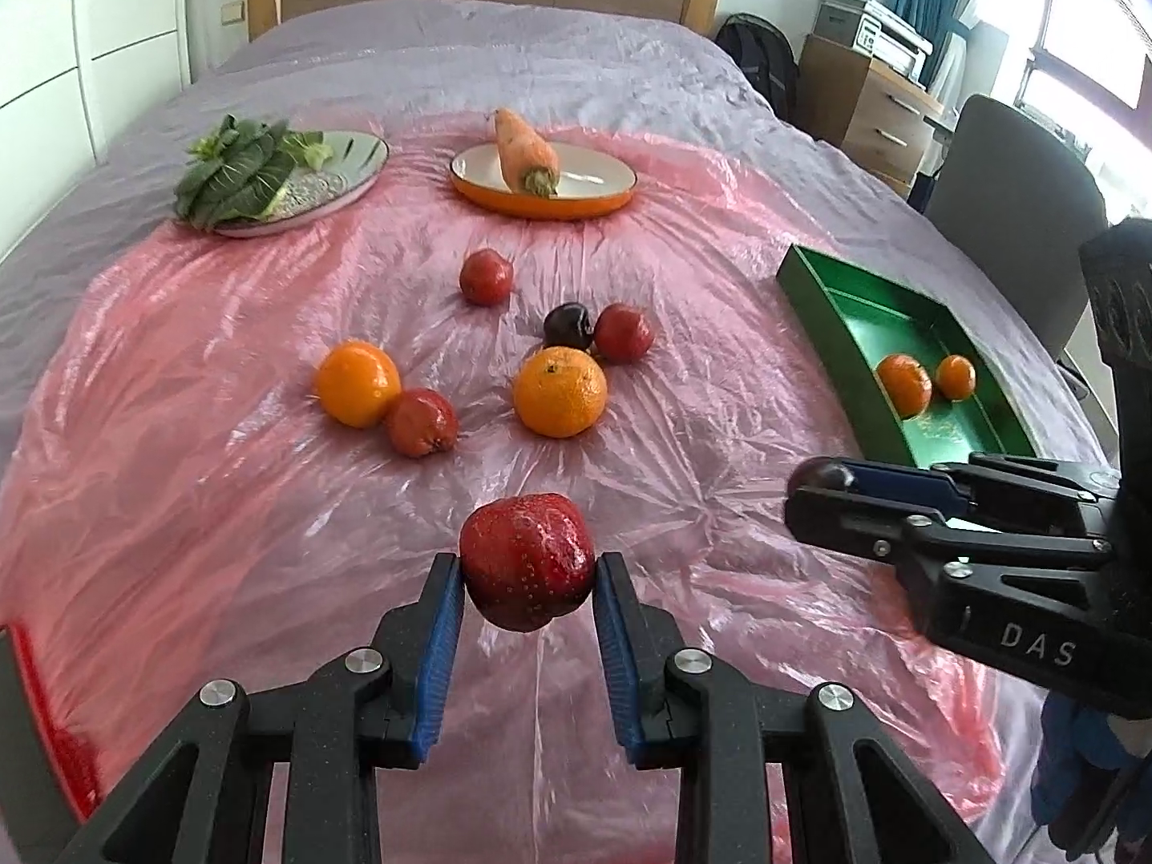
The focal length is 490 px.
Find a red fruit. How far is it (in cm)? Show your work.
Pixel: (527, 552)
Edges: (512, 498), (544, 624)
Apparent size = √((544 − 512)² + (624 − 498)²) = 130 px
Physical size ≈ 3.2 cm
Distance = focal length × physical size / apparent size = 490 × 3.2 / 130 = 12.1 cm
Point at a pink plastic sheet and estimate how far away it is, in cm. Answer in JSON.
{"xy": [189, 527], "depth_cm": 17.6}
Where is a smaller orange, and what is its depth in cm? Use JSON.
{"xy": [358, 382], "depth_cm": 21.6}
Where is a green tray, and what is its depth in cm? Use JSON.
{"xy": [857, 317], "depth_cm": 33.9}
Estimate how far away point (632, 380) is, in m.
0.258
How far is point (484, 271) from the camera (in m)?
0.276
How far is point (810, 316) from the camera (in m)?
0.309
